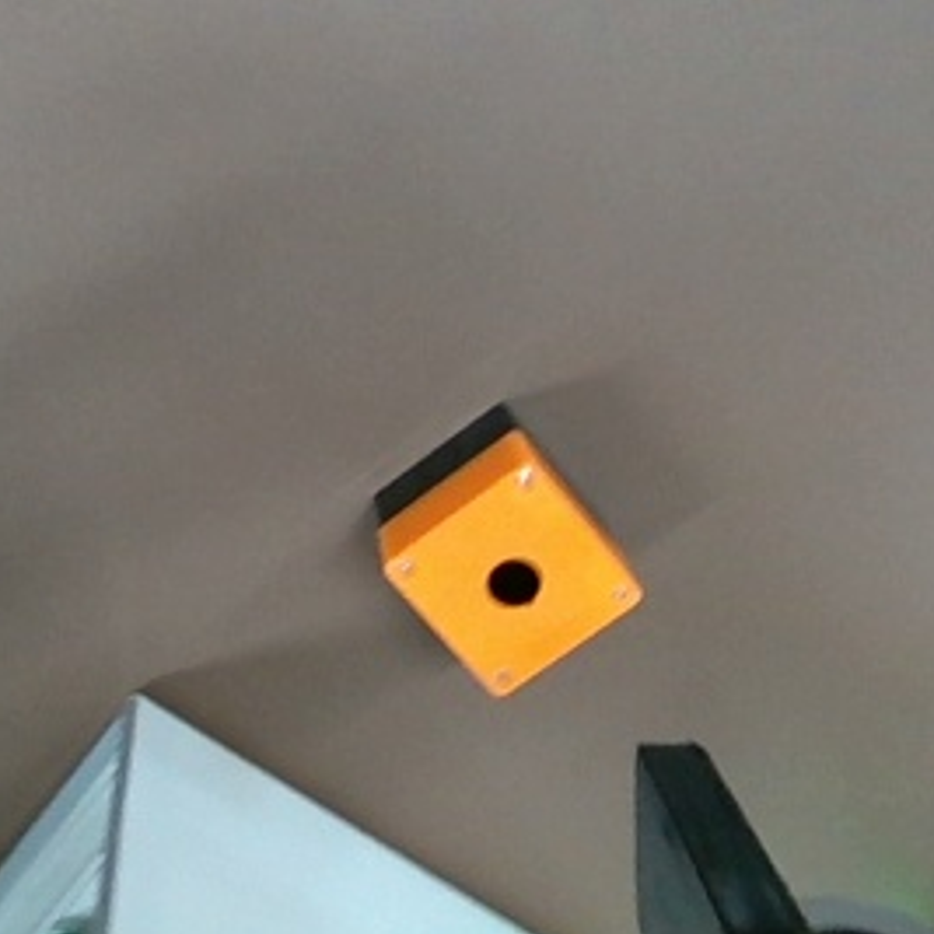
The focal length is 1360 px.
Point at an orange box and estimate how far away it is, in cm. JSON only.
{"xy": [494, 547], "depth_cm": 52.5}
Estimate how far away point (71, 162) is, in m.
0.537
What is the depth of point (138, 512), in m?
0.582
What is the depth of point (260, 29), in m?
0.523
